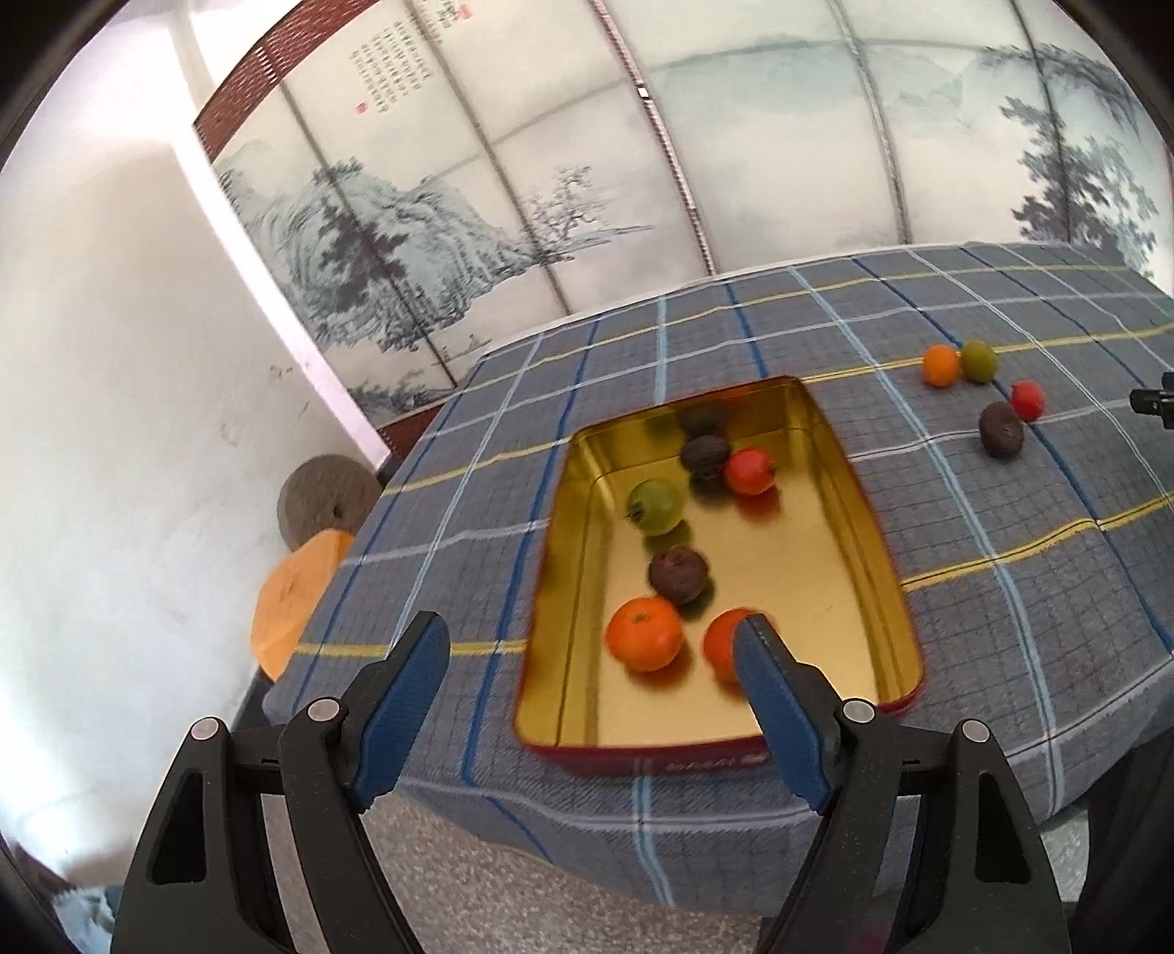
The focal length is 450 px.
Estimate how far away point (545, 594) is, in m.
0.24
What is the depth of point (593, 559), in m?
0.30
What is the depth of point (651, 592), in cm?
26.3
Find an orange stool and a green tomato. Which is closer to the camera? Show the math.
Orange stool: pixel (295, 588), depth ≈ 76.8 cm
Green tomato: pixel (654, 501), depth ≈ 27.6 cm
Depths: 27.6 < 76.8
Closer: green tomato
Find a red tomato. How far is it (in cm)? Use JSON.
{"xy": [748, 472], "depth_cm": 26.7}
